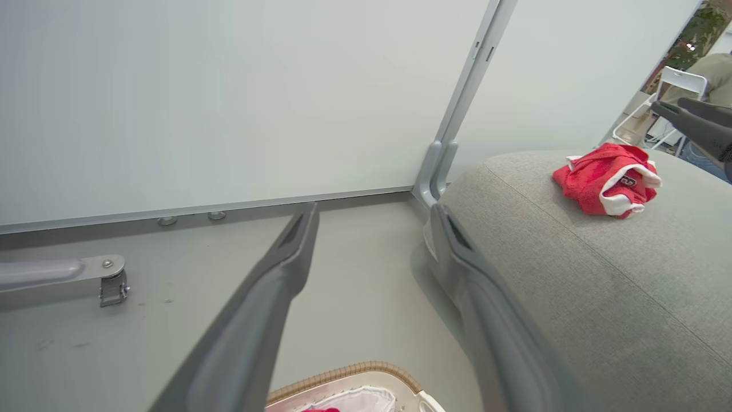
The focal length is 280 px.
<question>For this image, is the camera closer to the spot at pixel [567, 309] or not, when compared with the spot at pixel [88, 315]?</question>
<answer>Yep</answer>
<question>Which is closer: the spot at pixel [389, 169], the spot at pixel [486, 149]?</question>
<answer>The spot at pixel [389, 169]</answer>
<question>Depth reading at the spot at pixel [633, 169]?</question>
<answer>36.3 centimetres</answer>
